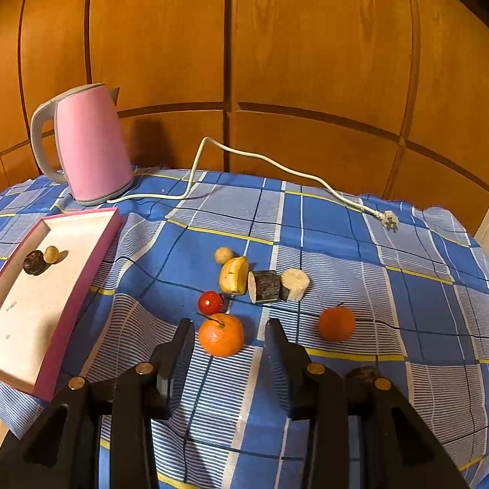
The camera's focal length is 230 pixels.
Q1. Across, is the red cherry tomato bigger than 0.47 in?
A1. Yes.

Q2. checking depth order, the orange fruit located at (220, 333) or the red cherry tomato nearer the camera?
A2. The orange fruit.

